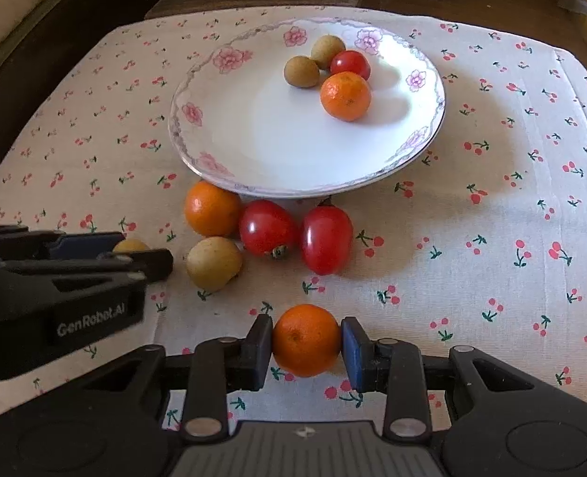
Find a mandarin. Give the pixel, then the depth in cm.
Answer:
[307,340], 13.0 cm

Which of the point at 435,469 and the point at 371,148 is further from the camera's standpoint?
the point at 371,148

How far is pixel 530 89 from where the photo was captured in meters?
0.230

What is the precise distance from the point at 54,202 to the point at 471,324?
0.307 meters

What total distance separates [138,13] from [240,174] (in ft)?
1.602

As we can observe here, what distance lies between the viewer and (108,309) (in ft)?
0.357

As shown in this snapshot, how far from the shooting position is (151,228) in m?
0.215

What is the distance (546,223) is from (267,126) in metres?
0.199

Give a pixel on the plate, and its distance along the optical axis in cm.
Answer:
(255, 143), 22.8 cm

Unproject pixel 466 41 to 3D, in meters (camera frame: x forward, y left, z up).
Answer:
(0.263, -0.162, 0.188)

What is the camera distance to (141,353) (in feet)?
0.273

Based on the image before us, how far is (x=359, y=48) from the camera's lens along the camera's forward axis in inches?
9.76

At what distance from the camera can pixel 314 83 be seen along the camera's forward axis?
24.0 centimetres

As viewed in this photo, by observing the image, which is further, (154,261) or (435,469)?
(154,261)

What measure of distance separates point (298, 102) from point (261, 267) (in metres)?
0.125

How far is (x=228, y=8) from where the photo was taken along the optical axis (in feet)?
1.094

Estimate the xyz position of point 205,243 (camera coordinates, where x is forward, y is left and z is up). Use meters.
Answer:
(0.181, 0.047, -0.003)

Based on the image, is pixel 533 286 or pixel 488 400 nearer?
pixel 488 400

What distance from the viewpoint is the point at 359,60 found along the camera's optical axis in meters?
0.223
